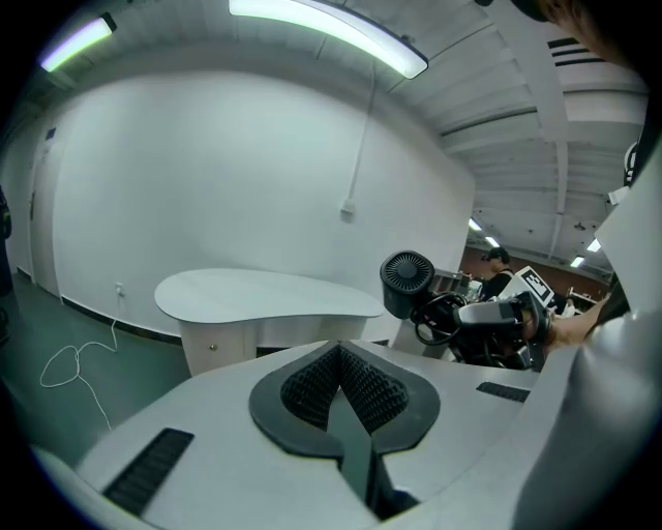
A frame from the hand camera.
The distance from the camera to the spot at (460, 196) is 163.4 centimeters.
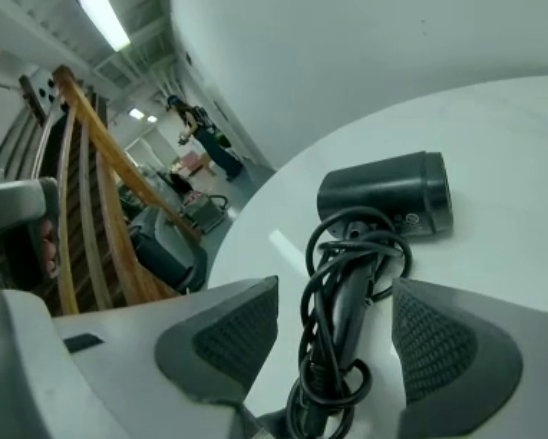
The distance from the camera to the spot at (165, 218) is 195.1 centimeters.
